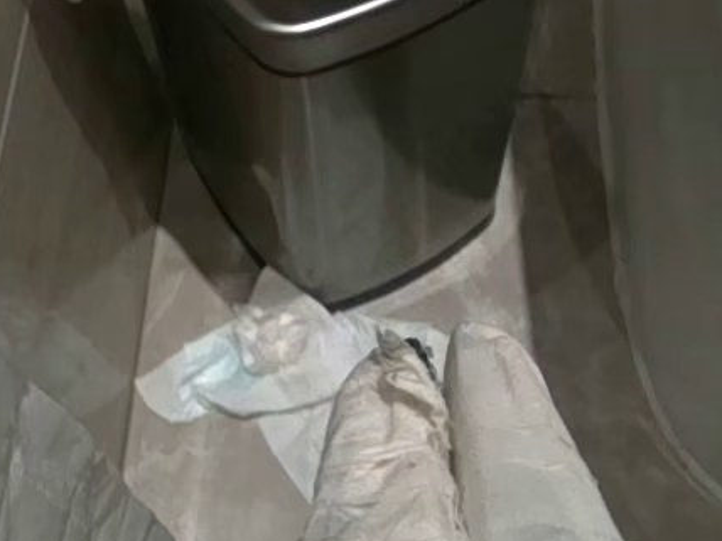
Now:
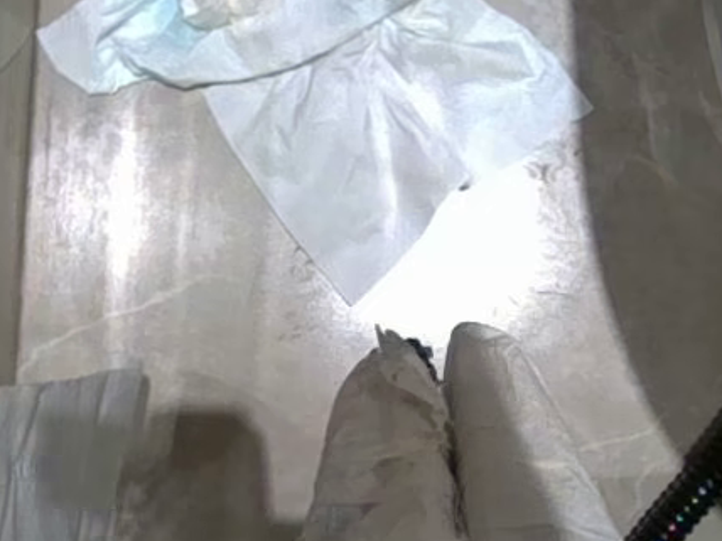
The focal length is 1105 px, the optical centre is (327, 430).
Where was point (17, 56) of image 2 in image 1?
[119, 398]
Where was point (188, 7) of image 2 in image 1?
[247, 359]
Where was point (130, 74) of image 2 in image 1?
[203, 408]
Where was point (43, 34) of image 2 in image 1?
[139, 382]
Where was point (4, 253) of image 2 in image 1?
hidden
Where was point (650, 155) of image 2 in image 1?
[604, 459]
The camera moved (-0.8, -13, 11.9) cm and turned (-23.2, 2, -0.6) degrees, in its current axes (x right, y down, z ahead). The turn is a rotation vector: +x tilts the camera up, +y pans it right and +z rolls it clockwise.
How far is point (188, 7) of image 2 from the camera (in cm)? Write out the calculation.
In image 1: (247, 359)
Lens distortion: small
Without the rotation = (247, 359) rotated by (23.2, -2, 0.6) degrees = (199, -132)
Disparity in y = -132 − 7 = -139 px
Pixels from centre = -132 − 430 = -562 px
Depth = (focal length × move down − pixels from centre × move ahead) ÷ disparity = (1105 × (-13) − (-562) × 11.9) ÷ (-139) = (-14365 − (-6687.8)) ÷ (-139) = -7677.2 ÷ (-139) = 55.2 cm
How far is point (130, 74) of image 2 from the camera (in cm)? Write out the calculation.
In image 1: (203, 408)
Lens distortion: small
Without the rotation = (203, 408) rotated by (23.2, -2, 0.6) degrees = (152, -73)
Disparity in y = -73 − 74 = -147 px
Pixels from centre = -73 − 430 = -503 px
Depth = (focal length × move down − pixels from centre × move ahead) ÷ disparity = (1105 × (-13) − (-503) × 11.9) ÷ (-147) = (-14365 − (-5985.7)) ÷ (-147) = -8379.3 ÷ (-147) = 57.0 cm
